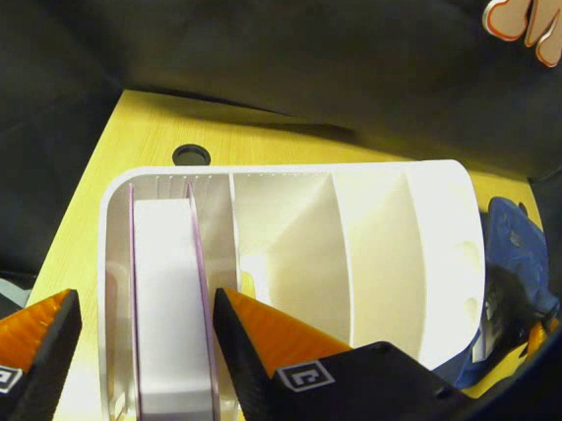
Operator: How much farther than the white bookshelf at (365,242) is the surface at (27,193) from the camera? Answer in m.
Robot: 0.055m
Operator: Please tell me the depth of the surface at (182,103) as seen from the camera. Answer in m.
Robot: 0.455m
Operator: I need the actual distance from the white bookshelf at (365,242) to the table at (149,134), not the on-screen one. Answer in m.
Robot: 0.341m
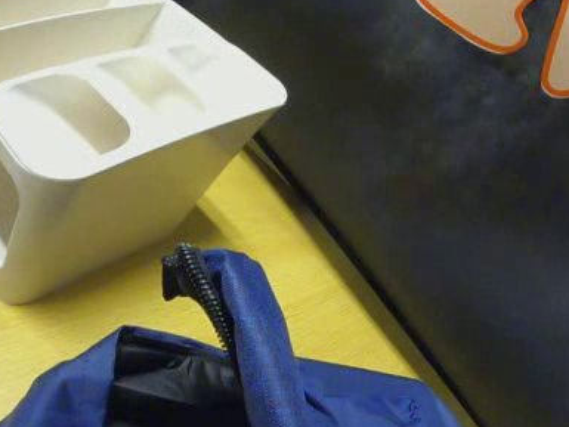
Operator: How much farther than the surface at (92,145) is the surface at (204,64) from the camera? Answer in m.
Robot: 0.102m
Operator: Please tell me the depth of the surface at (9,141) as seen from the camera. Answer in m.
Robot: 0.232m
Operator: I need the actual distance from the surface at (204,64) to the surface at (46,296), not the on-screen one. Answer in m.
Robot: 0.265m
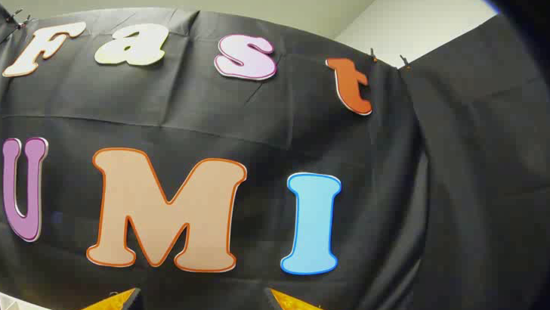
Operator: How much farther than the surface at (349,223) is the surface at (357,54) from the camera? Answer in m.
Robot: 0.264m
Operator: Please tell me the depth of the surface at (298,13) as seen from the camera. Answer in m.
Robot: 1.339m
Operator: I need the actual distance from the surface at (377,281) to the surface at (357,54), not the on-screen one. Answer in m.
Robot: 0.948m
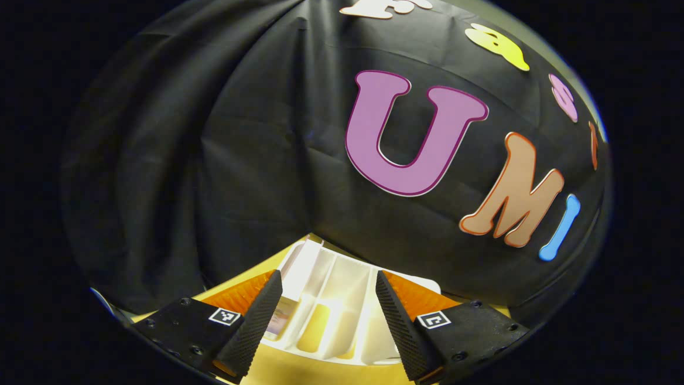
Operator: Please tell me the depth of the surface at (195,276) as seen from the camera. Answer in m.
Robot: 0.441m
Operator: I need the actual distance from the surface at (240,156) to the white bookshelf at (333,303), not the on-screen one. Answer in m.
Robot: 0.510m
